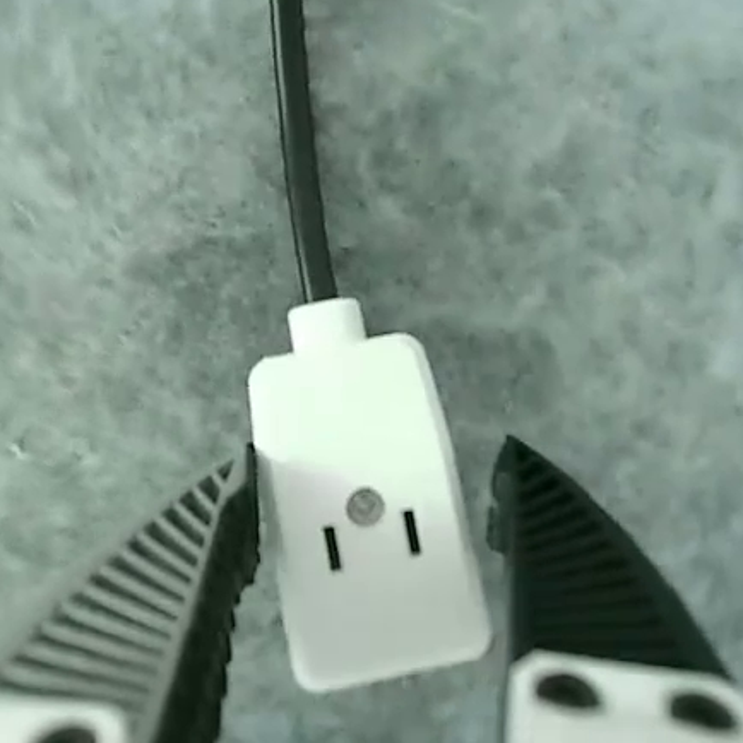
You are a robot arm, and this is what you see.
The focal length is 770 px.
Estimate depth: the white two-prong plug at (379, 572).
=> 10.8 cm
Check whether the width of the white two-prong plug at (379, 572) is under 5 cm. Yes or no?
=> yes
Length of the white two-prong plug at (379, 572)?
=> 5.4 cm
